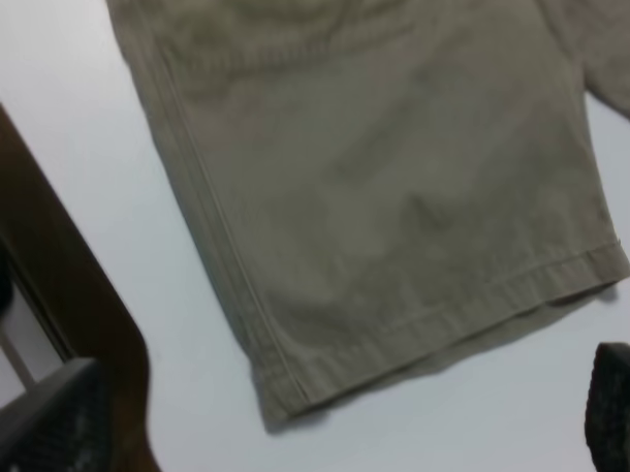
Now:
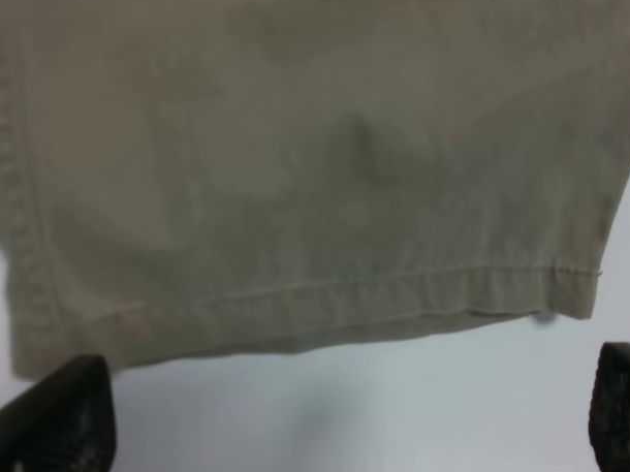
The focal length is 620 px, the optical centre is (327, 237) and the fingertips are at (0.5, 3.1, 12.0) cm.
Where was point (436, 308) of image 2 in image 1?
[521, 306]
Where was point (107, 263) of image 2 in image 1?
[304, 321]
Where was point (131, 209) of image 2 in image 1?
[306, 281]
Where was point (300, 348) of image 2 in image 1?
[441, 365]
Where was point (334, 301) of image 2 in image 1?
[448, 319]
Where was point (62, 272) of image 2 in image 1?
[281, 332]
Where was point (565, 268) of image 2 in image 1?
[594, 248]
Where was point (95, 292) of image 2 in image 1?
[302, 342]
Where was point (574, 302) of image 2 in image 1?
[614, 267]
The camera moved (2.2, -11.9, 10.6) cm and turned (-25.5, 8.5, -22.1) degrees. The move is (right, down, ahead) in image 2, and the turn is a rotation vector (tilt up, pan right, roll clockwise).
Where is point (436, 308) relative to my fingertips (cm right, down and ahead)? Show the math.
In image 1: (521, 306)
Lens distortion: small
With the camera's turn undone = (521, 306) rotated by (25.5, -8.5, 22.1) degrees = (442, 83)
Parallax in y = 83 - 308 = -225 px
Pixels from centre = 83 - 237 = -154 px
Depth = (focal length * move down - pixels from centre * move ahead) / parallax = (620 * (-11.9) - (-154) * 10.6) / (-225) = (-7378 - (-1632.4)) / (-225) = -5745.6 / (-225) = 25.5 cm
Right of the camera = (x - centre x) * depth / focal length = (436 - 327) * 25.5 / 620 = 4.5 cm
Down from the camera = (y - centre y) * depth / focal length = (308 - 237) * 25.5 / 620 = 2.9 cm
Offset = (right, down, depth) - fingertips = (4.5, 2.9, 25.5) - (0.5, 3.1, 12.0) = (4.0, -0.2, 13.5) cm
Would the fingertips close on that exact spot? no
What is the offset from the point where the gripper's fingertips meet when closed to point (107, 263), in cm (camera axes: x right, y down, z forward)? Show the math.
In image 1: (304, 321)
Lens distortion: small
With the camera's turn undone = (304, 321) rotated by (25.5, -8.5, 22.1) degrees = (232, 9)
Parallax in y = 9 - 263 = -254 px
Pixels from centre = 9 - 237 = -228 px
Depth = (focal length * move down - pixels from centre * move ahead) / parallax = (620 * (-11.9) - (-228) * 10.6) / (-254) = (-7378 - (-2416.8)) / (-254) = -4961.2 / (-254) = 19.5 cm
Right of the camera = (x - centre x) * depth / focal length = (107 - 327) * 19.5 / 620 = -6.9 cm
Down from the camera = (y - centre y) * depth / focal length = (263 - 237) * 19.5 / 620 = 0.8 cm
Offset = (right, down, depth) - fingertips = (-6.9, 0.8, 19.5) - (0.5, 3.1, 12.0) = (-7.4, -2.3, 7.5) cm
Would the fingertips close on that exact spot? no
